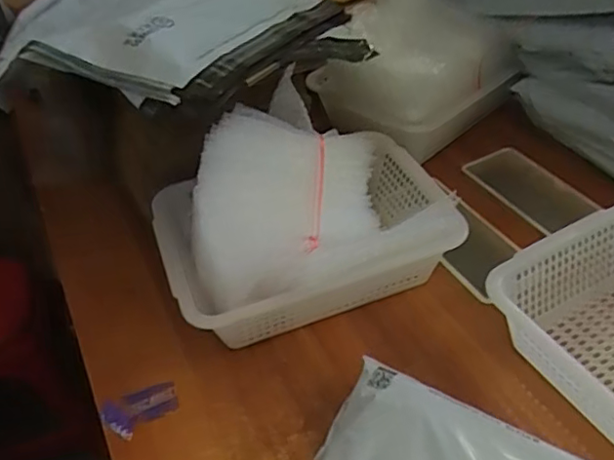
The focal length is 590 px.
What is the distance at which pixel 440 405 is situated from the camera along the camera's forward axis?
0.563 m

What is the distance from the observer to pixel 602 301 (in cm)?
71.9

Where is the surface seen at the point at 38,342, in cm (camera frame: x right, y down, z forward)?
(-54.5, 22.9, 119.2)

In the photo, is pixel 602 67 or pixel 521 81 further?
pixel 521 81

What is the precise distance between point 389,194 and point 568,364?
1.214ft

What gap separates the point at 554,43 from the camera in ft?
2.735

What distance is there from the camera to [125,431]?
650mm

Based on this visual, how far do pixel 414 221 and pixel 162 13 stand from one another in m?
0.488

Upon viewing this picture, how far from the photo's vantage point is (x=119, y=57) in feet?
2.609

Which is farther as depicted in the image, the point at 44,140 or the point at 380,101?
the point at 44,140

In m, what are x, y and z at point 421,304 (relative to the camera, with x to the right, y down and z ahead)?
(0.143, 0.093, 0.736)

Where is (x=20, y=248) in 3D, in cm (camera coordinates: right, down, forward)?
(-66.5, 4.2, 136.6)

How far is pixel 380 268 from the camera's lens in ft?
2.128

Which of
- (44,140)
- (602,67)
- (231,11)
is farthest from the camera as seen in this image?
(44,140)

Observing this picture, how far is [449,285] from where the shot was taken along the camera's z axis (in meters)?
0.743

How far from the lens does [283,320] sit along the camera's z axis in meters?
0.680

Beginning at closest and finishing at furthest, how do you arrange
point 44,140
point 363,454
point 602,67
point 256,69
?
point 363,454 → point 256,69 → point 602,67 → point 44,140

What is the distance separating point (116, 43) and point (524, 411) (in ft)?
2.165

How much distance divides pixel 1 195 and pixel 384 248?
1.018 metres

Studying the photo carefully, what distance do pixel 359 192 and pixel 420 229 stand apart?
84 millimetres

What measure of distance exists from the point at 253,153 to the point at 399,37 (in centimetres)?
36.0

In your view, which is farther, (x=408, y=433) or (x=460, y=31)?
(x=460, y=31)

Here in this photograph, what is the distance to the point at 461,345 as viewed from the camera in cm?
69.7
